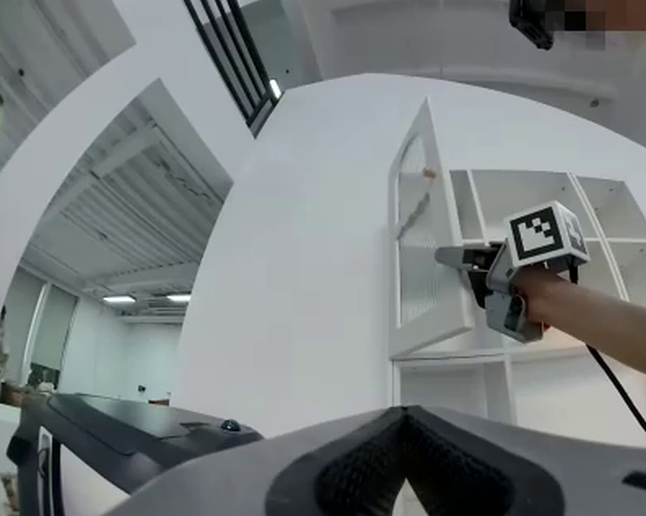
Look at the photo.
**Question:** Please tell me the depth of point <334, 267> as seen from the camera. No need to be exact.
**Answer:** 40 in

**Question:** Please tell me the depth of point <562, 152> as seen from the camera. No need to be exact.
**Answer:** 36 in

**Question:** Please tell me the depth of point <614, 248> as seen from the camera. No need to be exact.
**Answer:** 17 in

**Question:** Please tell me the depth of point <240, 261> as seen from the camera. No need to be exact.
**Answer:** 49 in

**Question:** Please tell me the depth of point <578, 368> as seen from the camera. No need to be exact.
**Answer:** 19 in

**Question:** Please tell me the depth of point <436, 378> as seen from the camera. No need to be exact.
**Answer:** 26 in

